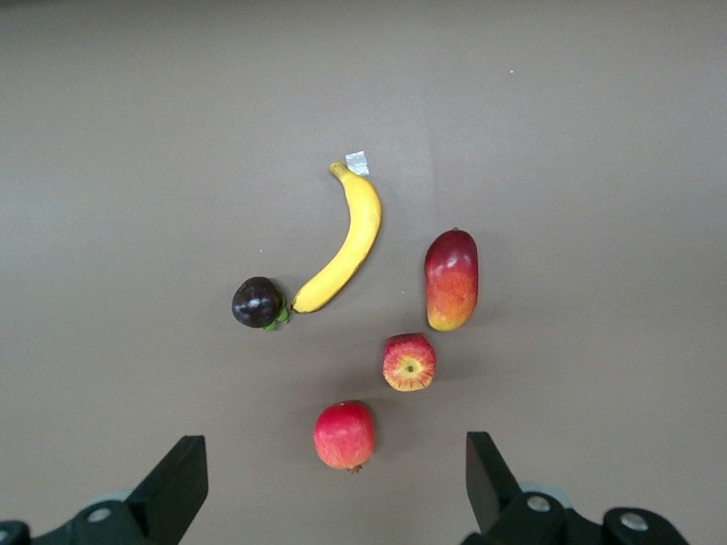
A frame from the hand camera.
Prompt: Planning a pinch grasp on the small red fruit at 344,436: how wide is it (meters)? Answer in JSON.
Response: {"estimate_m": 0.073}

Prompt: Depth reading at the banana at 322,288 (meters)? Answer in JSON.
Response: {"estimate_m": 0.529}

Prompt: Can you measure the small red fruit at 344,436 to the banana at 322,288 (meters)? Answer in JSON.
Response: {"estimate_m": 0.177}

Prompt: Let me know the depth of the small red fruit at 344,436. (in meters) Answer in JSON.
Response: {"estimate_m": 0.522}

